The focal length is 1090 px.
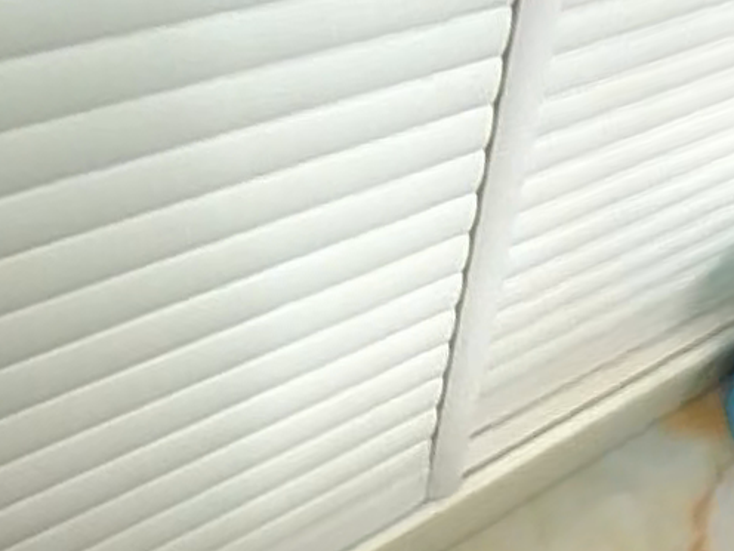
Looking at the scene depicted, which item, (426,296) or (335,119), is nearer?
(335,119)

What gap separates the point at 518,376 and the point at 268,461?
0.37 m

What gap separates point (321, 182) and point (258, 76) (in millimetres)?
105

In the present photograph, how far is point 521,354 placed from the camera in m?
1.18

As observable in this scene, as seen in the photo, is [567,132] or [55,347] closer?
[55,347]

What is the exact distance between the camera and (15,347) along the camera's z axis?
0.70 m

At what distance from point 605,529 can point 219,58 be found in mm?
784

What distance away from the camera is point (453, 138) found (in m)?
0.84

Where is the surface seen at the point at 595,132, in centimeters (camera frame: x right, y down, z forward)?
(22.2, -13.8, 105.7)

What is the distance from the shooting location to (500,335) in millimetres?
1123

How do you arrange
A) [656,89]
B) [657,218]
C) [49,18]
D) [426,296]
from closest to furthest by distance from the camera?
1. [49,18]
2. [426,296]
3. [656,89]
4. [657,218]

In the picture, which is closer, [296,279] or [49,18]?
[49,18]

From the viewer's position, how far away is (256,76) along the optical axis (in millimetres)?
708

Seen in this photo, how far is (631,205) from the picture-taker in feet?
3.81

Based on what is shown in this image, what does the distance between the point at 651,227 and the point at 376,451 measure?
0.43 meters

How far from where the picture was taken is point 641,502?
1.26 meters

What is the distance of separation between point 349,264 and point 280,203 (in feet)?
0.32

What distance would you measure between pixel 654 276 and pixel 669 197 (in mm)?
114

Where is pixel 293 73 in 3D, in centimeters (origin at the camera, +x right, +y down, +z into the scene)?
(-4.9, -13.4, 72.4)

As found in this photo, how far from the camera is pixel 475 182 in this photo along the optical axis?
897 mm

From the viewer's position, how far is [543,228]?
1071 millimetres

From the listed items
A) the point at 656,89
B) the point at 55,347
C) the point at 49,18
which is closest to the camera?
the point at 49,18

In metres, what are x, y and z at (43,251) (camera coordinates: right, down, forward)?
(-0.198, -0.015, 0.666)
